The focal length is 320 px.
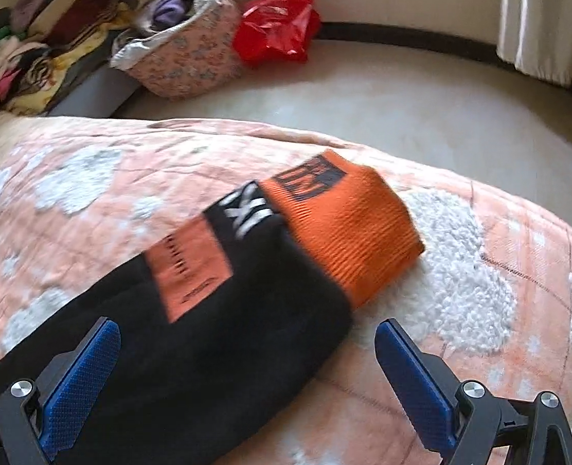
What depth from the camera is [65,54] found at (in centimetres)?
97.8

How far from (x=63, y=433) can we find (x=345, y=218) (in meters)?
0.13

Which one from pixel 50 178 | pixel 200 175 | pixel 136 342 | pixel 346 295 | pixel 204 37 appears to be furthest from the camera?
pixel 204 37

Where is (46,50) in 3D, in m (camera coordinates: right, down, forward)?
(-1.026, -0.828, 0.920)

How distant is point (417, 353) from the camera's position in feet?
0.29

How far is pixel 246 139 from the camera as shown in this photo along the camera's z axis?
0.22 meters

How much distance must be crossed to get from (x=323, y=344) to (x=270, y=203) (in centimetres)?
7.0

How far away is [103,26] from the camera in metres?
1.07

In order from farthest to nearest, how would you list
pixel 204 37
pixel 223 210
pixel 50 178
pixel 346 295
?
pixel 204 37 → pixel 50 178 → pixel 223 210 → pixel 346 295

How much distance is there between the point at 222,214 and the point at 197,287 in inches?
1.66

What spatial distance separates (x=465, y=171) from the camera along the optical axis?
724 millimetres

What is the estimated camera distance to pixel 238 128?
0.757 feet

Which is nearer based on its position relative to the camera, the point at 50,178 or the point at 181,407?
the point at 181,407

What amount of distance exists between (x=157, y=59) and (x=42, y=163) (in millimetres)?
926

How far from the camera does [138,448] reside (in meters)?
0.11

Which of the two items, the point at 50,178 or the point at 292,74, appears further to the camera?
the point at 292,74

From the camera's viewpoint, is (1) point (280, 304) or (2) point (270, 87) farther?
(2) point (270, 87)

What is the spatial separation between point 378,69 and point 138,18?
1.03 metres

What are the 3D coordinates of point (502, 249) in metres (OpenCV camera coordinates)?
(0.109, 0.008, 0.131)

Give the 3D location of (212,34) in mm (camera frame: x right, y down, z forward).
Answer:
(-253, -747, 998)

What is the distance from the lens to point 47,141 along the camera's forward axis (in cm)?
35.8

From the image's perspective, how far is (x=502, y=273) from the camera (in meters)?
0.12

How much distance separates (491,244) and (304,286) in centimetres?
9.8
